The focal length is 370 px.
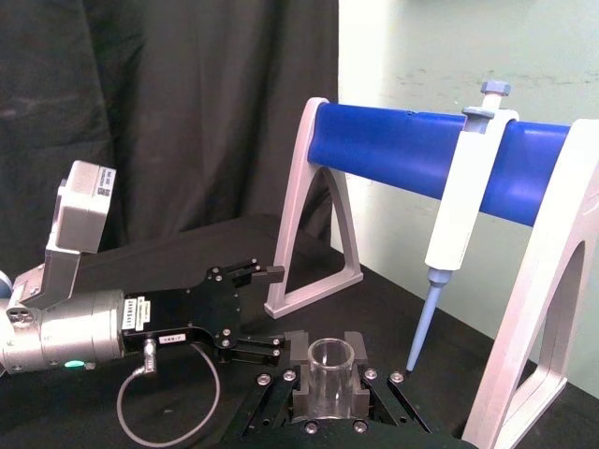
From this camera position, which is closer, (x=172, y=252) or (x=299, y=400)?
(x=299, y=400)

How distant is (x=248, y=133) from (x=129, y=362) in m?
0.503

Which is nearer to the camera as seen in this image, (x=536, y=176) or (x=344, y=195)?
(x=536, y=176)

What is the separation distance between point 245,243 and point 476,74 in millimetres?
535

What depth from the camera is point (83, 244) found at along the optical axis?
0.218m

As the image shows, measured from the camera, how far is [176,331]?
0.996 feet

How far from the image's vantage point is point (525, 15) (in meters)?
0.584

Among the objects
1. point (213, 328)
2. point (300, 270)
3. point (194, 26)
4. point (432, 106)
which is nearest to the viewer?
point (213, 328)

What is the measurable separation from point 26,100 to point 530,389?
2.567 ft

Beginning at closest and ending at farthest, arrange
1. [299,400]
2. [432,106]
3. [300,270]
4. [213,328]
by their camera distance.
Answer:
[299,400]
[213,328]
[300,270]
[432,106]

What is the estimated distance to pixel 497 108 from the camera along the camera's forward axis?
25.2 centimetres

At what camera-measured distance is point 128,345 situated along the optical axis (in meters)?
0.299

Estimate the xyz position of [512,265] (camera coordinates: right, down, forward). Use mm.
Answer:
(425, 79, 727)

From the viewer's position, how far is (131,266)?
0.646 m

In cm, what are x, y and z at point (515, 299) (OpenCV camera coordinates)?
(15.2, 5.2, 25.6)

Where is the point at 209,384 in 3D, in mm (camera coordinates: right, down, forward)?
(-96, 171, 393)

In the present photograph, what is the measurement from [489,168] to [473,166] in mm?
13

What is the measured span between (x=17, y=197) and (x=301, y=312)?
52.3cm

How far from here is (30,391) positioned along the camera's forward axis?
1.276 ft

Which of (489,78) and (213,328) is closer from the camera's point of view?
(213,328)

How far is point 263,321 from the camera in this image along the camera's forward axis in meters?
0.496

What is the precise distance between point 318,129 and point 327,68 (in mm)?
438

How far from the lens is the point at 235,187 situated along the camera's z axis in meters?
0.804
